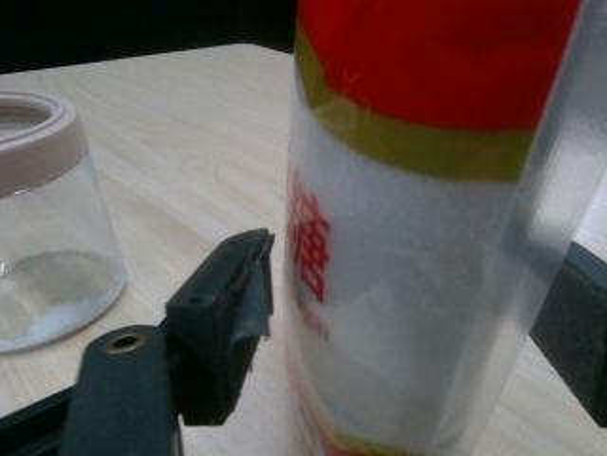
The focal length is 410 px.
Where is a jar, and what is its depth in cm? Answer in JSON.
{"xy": [21, 217], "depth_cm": 15.6}
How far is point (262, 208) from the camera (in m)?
0.290
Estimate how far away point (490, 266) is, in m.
0.065
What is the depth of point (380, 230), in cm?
6.8
